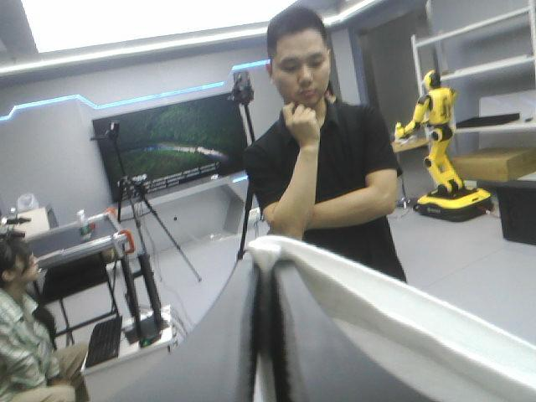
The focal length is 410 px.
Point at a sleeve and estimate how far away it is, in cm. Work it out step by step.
Pixel: (266, 183)
Edges: (251, 146), (275, 201)
Size in pixels = sqrt((275 - 251)^2 + (201 - 146)^2) = 60 px
Real size: about 17.2 cm
Depth = focal length * real size / size in pixels = 410 * 17.2 / 60 = 117.5 cm
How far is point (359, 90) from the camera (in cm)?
517.8
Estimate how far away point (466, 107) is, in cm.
482.2
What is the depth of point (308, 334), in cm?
7.9
